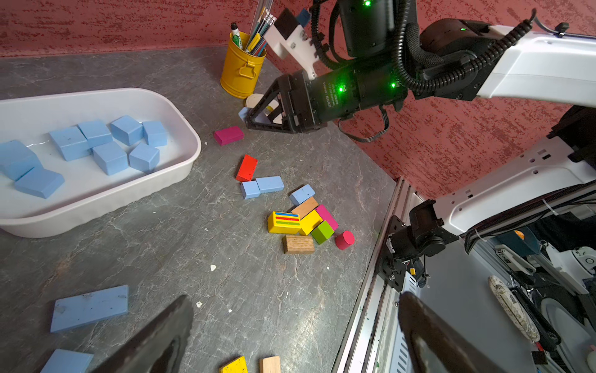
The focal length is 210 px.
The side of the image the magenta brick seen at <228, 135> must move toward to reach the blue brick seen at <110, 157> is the left.
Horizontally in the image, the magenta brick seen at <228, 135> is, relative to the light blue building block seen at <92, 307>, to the right.
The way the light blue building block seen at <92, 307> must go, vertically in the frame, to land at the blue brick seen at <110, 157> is up.
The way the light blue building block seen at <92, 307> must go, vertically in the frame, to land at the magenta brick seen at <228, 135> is up.
